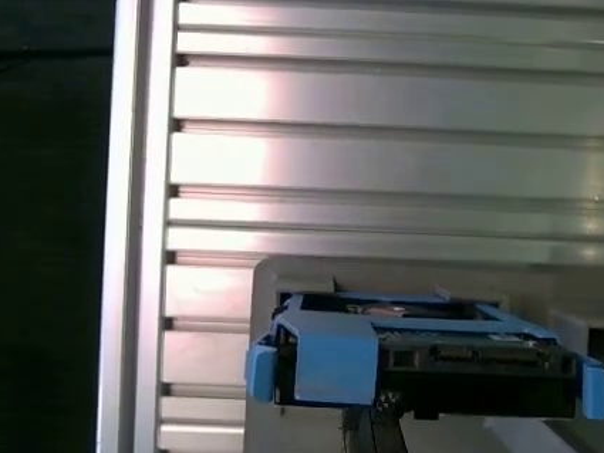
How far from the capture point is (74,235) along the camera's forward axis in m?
1.180

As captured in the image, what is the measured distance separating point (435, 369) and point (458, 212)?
0.555 ft

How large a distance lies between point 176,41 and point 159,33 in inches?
0.44

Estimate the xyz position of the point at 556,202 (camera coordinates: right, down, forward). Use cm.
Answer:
(15.5, -1.5, 33.3)

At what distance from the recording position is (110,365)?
0.346 metres

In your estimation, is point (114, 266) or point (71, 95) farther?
point (71, 95)

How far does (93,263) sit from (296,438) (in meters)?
0.947

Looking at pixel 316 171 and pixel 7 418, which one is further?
pixel 7 418

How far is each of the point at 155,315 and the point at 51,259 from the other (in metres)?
0.940

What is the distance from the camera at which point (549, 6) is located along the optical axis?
0.331 m

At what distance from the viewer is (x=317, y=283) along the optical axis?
31.1 centimetres

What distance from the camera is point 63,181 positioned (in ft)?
3.877

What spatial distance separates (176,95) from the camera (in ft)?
1.126

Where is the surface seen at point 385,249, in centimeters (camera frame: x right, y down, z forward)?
(5.1, 1.4, 33.8)

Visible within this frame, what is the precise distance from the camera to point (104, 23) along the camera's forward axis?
3.895ft

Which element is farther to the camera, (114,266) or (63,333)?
(63,333)

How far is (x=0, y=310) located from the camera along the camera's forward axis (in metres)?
1.189

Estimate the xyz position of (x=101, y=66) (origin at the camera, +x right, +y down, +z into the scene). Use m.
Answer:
(-0.414, -0.333, 1.177)

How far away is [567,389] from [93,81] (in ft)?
3.865

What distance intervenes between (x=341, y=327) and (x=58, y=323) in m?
1.120

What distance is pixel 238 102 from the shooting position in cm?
34.1
